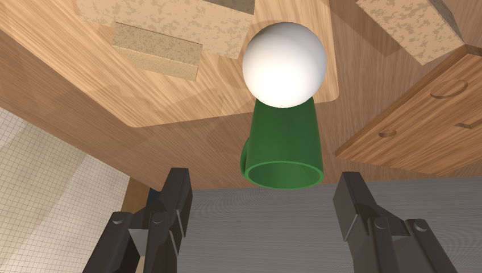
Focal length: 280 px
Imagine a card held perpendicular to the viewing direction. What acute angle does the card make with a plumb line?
29°.
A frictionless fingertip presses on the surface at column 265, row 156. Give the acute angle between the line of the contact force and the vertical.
89°.
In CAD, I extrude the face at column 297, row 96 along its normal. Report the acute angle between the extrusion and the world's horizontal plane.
68°.
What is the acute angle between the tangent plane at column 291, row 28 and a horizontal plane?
79°.
